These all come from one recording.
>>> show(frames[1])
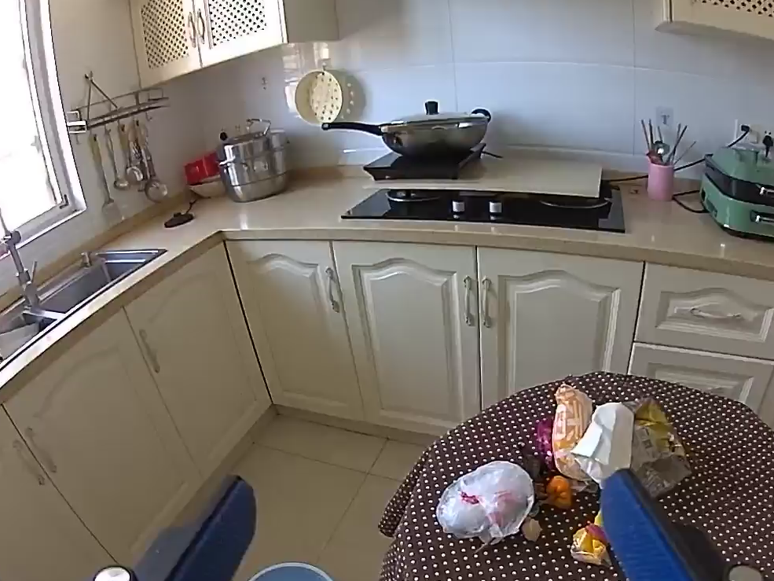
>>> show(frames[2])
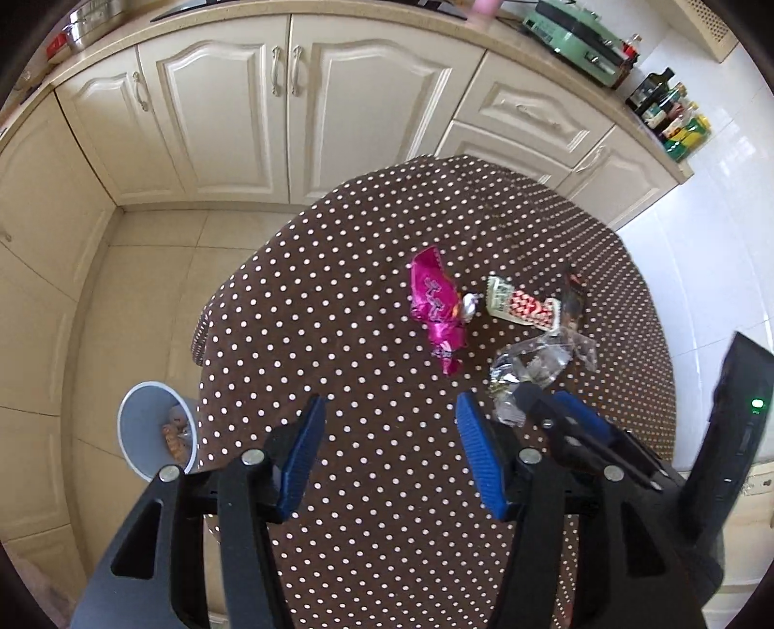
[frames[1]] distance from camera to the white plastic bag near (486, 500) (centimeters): 53.0
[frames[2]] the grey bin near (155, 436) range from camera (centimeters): 60.2
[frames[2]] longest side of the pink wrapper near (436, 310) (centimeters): 6.8
